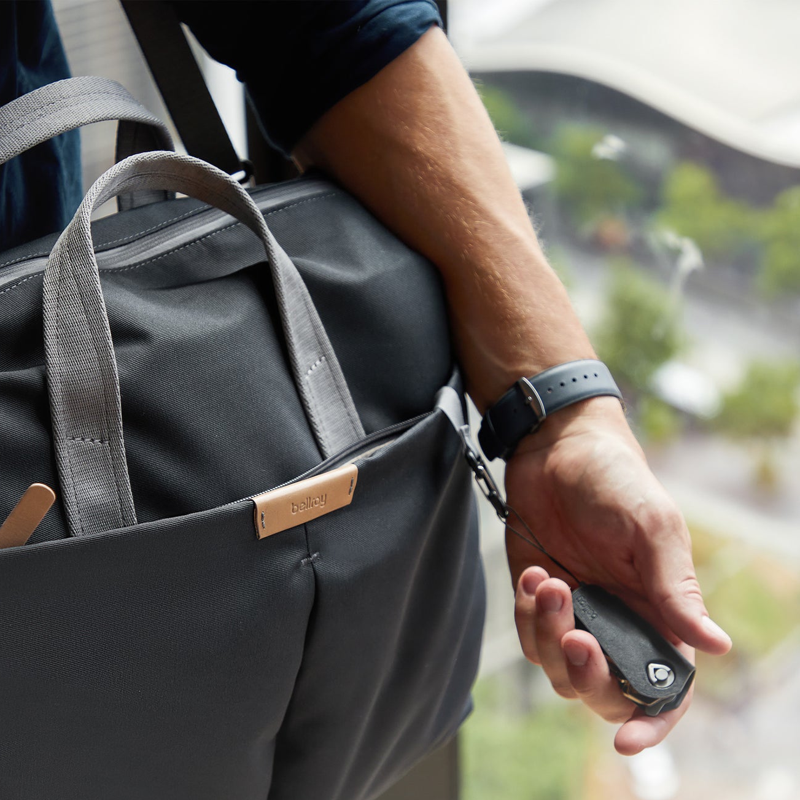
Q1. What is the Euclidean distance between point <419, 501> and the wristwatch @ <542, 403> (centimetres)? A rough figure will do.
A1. 7 centimetres

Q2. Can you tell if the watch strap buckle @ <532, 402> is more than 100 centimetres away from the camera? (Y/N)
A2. N

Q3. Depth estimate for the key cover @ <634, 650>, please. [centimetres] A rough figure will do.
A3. 58 centimetres

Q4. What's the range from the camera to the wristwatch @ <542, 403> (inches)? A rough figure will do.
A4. 25 inches

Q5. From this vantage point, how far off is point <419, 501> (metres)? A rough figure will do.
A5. 0.62 metres

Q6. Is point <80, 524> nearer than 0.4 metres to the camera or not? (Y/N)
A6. N

